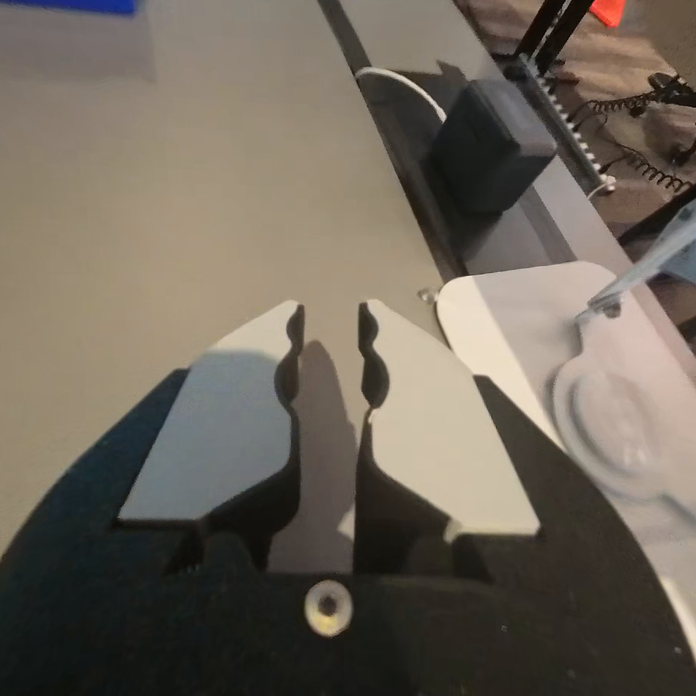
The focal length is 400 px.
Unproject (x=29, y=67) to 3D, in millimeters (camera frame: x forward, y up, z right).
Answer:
(251, 190, -216)

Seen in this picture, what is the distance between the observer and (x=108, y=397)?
180 mm

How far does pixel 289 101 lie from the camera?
30.5 cm

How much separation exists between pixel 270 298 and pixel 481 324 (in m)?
0.133

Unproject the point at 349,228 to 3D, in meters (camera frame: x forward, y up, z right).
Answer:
(0.265, 0.083, 0.001)

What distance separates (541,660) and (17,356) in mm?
221

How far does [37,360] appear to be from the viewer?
7.02 inches

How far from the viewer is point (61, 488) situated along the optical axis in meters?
0.066

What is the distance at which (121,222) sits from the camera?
0.220 metres

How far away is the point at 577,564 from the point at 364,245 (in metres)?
0.226

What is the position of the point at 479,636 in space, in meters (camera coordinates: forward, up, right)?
(0.049, -0.034, 0.015)

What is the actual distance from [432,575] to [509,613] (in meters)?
0.010

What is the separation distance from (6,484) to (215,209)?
176mm

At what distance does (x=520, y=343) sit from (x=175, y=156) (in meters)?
0.255

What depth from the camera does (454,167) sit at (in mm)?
295

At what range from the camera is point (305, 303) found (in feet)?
0.758

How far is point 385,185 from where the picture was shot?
292 mm

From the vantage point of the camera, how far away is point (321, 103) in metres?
0.315
